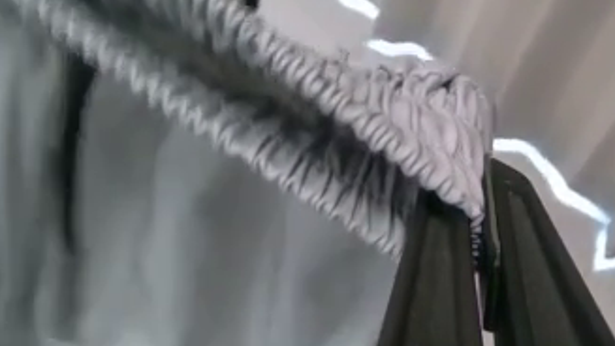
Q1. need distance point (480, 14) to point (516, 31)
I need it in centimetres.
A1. 10.7 centimetres

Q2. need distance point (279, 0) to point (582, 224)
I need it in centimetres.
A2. 99.9 centimetres

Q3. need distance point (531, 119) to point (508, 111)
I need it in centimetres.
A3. 6.2 centimetres

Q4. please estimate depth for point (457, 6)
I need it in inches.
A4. 59.3 inches

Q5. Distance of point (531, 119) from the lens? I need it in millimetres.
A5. 1416 millimetres

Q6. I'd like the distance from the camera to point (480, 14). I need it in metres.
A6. 1.438 metres

